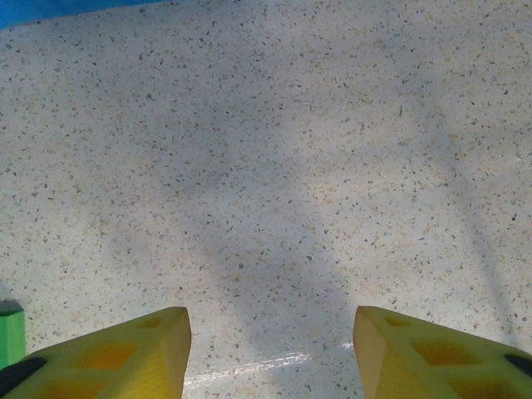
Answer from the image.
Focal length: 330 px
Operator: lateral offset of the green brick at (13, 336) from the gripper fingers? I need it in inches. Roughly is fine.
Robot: 7 in to the left or so.
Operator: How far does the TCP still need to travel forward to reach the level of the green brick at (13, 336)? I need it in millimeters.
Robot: 89 mm ahead.
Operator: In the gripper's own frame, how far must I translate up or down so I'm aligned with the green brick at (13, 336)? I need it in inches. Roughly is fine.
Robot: You'd move 4 in down.
